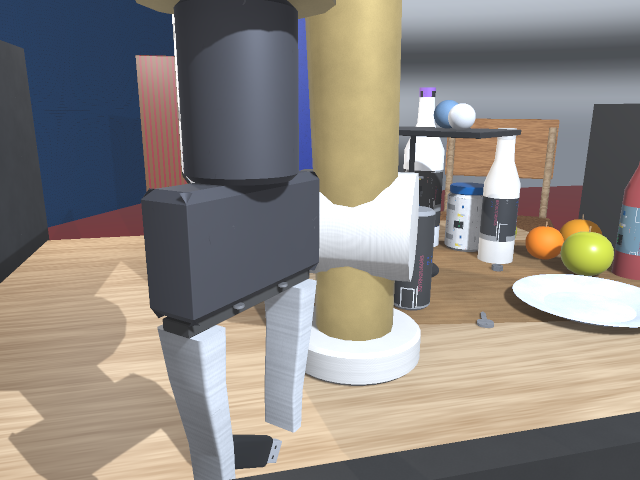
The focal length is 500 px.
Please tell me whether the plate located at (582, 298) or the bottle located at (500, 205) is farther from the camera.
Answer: the bottle
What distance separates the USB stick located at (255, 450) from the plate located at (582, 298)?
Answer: 0.600 m
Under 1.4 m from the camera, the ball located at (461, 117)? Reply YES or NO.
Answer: YES
